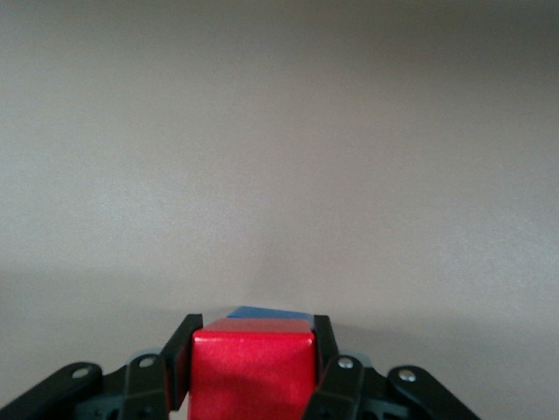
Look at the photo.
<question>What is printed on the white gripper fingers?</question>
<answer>The gripper fingers are black, with no visible print.</answer>
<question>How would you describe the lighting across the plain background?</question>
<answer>The lighting is soft and uneven, with the top right corner noticeably darker.</answer>
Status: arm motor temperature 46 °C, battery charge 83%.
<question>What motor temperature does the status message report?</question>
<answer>46 °C</answer>
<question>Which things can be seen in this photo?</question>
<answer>A red block, a blue piece behind it, and black gripper fingers are in view against a plain greyish surface.</answer>
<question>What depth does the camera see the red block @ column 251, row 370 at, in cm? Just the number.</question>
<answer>13.2</answer>
